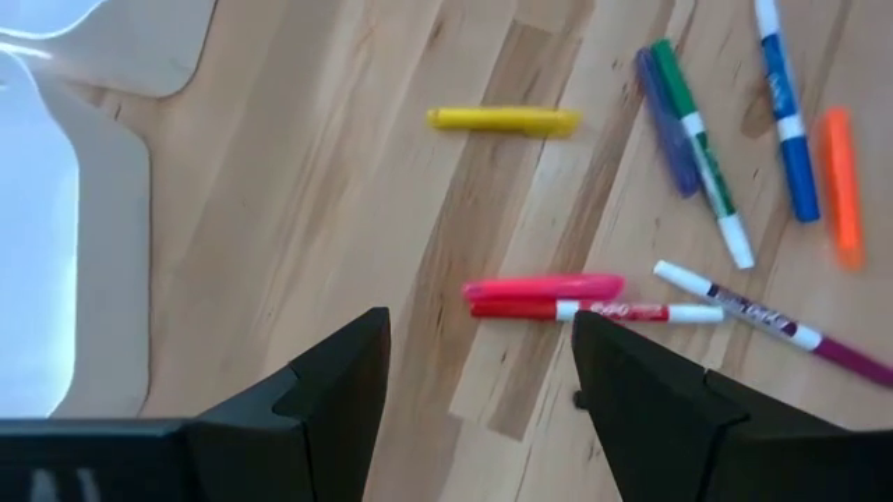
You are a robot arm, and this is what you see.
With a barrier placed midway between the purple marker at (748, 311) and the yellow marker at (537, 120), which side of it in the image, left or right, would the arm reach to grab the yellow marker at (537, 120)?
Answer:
Left
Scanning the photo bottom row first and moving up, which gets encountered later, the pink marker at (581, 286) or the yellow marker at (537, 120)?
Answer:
The yellow marker
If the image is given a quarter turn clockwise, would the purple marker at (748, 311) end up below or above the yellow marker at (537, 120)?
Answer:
Below
